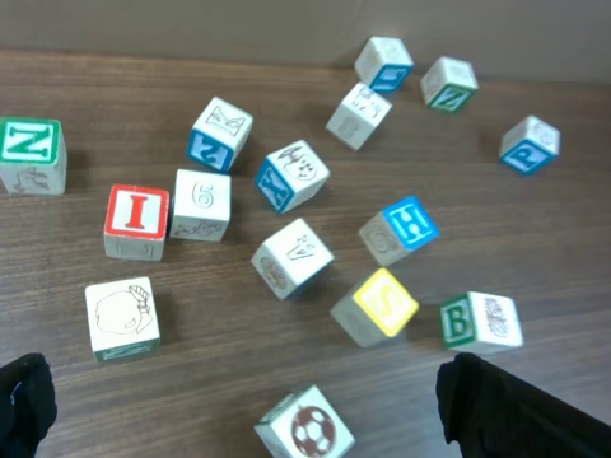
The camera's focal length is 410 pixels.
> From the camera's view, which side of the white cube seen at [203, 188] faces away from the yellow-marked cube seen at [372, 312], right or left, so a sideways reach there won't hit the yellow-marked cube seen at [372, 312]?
left
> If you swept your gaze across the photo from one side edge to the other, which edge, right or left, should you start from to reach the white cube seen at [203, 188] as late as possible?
right
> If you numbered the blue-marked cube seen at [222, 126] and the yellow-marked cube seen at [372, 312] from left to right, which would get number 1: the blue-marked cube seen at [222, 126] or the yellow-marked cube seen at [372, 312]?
the blue-marked cube
